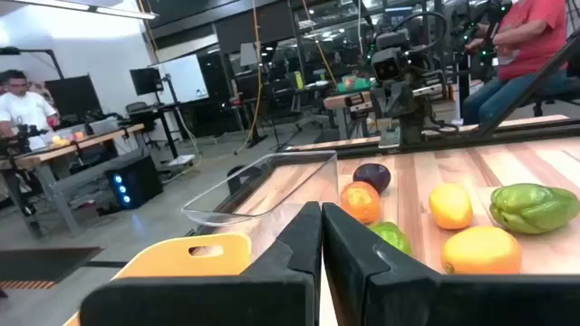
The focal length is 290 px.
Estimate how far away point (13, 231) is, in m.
3.444
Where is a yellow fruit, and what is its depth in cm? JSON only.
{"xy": [482, 250], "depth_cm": 27.8}
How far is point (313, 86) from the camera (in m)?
3.733
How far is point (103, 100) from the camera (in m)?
4.143
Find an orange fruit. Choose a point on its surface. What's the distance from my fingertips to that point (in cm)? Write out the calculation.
Where the fingertips would meet: at (319, 217), depth ≈ 11.0 cm
Orange fruit: at (359, 195), depth ≈ 44.1 cm
Forward = object depth - fingertip depth = 44.1 - 11.0 = 33.1 cm
Right of the fingertips ≈ 9.0 cm
Down from the fingertips ≈ 2.5 cm
Total distance = √(forward² + right² + down²) = √(33.1² + 9.0² + 2.5²) = 34.4 cm
